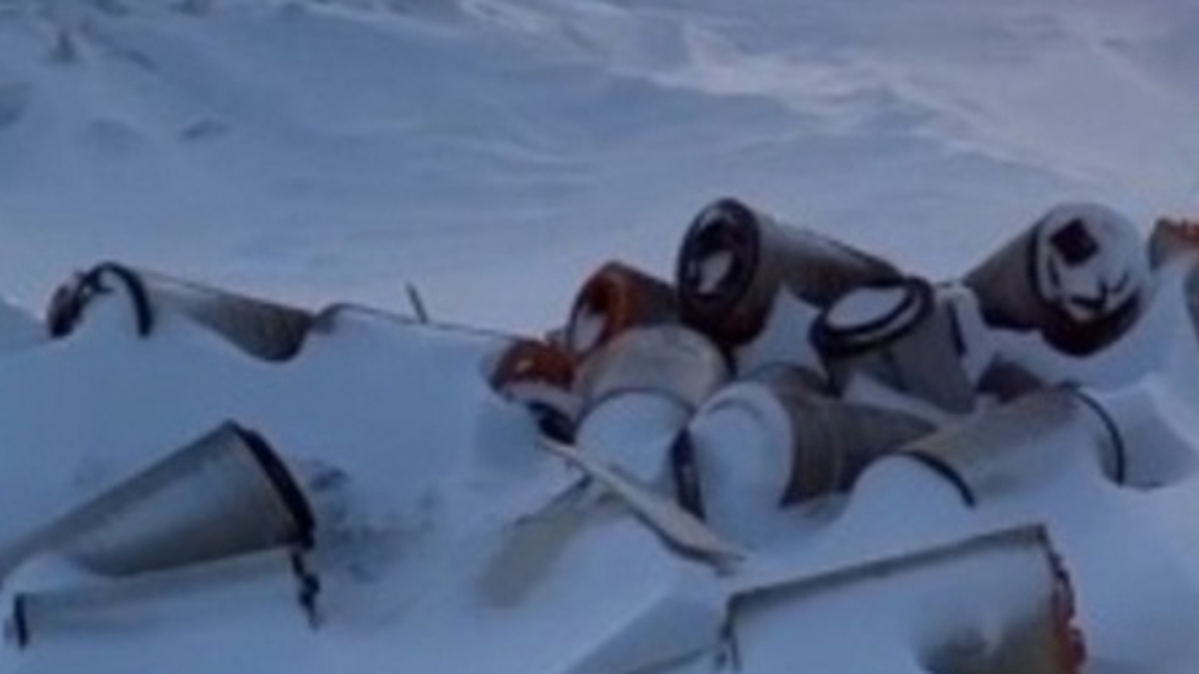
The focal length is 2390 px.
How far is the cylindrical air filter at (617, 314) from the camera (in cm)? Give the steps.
Edge pixels: (562, 339), (672, 286)
Actual span: about 33.4 cm
Span in pixels = sqrt((672 - 562)^2 + (339 - 286)^2) = 122 px
Distance from the camera = focal length * actual span / span in pixels = 2390 * 33.4 / 122 = 654.3 cm
